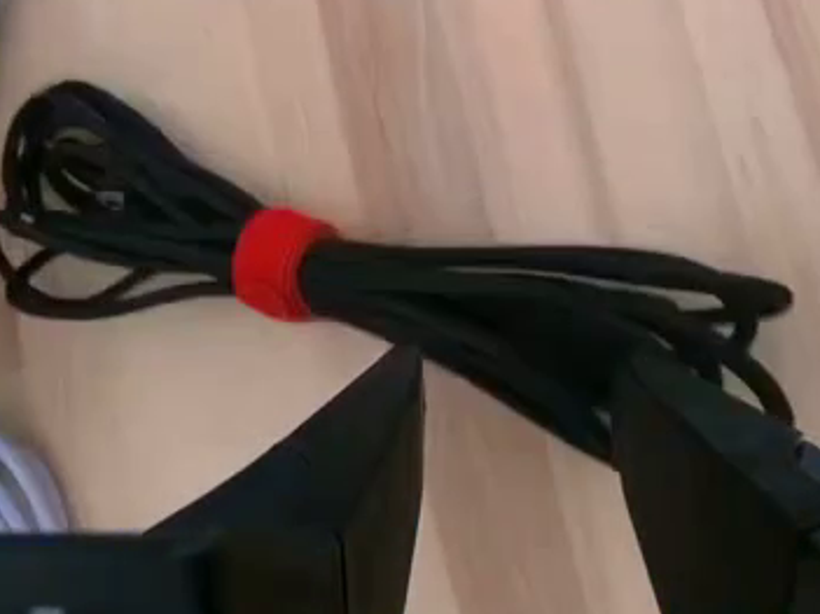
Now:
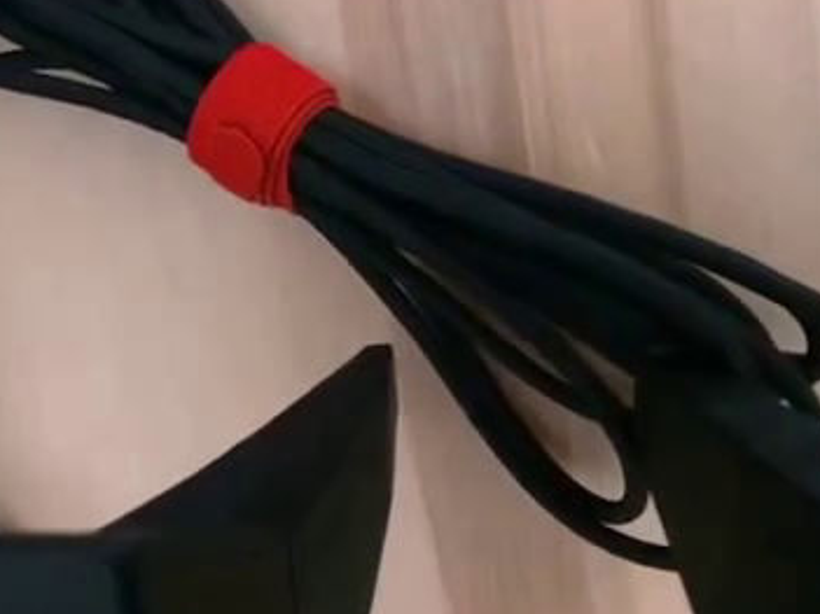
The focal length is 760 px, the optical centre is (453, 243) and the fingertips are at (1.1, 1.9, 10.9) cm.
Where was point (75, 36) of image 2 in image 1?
[154, 253]
